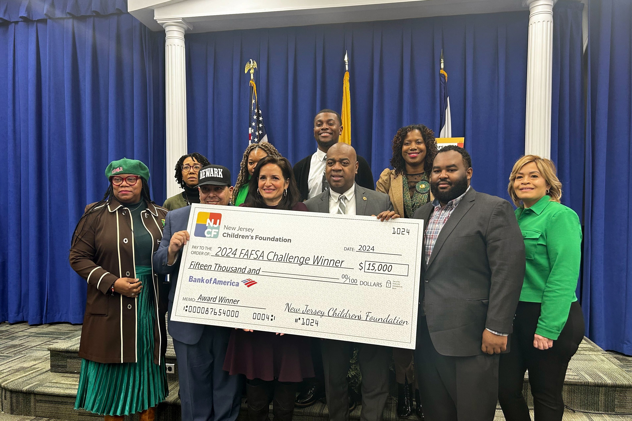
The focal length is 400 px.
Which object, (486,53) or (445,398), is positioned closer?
(445,398)

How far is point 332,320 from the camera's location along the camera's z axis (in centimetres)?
173

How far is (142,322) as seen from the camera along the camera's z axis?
79.0 inches

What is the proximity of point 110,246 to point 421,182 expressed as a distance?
164cm

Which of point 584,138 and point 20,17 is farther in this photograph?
point 20,17

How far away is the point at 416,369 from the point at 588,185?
2938 mm

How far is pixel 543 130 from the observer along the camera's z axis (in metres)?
3.54

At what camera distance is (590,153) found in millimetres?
3625

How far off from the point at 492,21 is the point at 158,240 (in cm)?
370

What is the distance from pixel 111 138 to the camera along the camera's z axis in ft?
14.2

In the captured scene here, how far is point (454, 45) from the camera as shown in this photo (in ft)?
12.9

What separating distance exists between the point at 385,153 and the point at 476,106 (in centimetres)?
98

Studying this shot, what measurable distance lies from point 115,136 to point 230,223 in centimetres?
314

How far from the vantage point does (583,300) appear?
142 inches

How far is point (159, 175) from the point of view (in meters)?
4.52

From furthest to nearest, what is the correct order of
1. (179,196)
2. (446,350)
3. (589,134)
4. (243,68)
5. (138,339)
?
(243,68), (589,134), (179,196), (138,339), (446,350)

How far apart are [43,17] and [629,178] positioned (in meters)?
6.17

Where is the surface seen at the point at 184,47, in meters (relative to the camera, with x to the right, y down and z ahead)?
(-1.38, -1.71, 4.15)

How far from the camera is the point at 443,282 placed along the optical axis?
5.26 ft

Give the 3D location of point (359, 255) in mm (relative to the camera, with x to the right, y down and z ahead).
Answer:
(192, 199, 1767)

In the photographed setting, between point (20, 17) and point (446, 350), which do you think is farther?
point (20, 17)

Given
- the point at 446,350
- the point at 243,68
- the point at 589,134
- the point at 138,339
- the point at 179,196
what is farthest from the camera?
the point at 243,68

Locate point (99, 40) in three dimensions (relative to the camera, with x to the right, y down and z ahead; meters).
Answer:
(-2.40, -1.89, 4.39)
